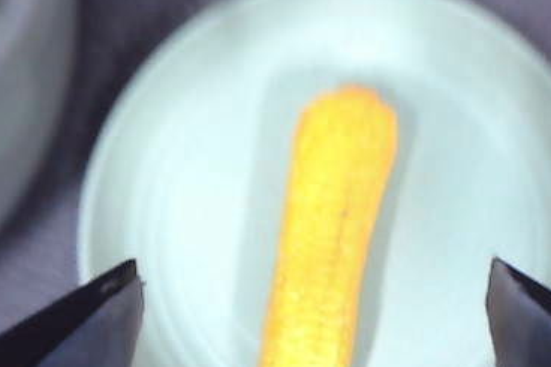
- Judging by the image, which way, down or up, should the corn go to reach the plate seen at [500, 162]?
= up
- If the robot picked up the corn, which horizontal direction would it need to carry it to reach the plate seen at [500, 162]?
= right
